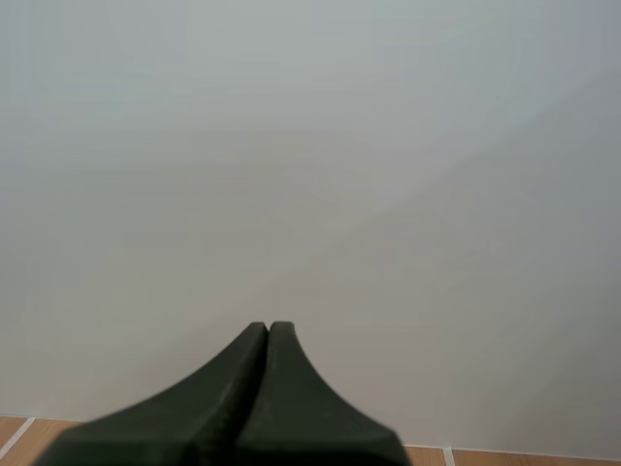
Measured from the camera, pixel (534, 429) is 48.3 cm away.
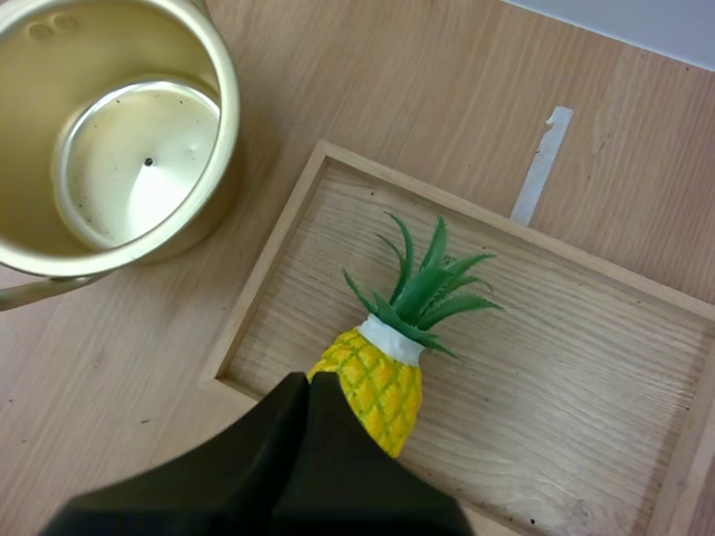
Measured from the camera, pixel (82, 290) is 28.0 cm away.
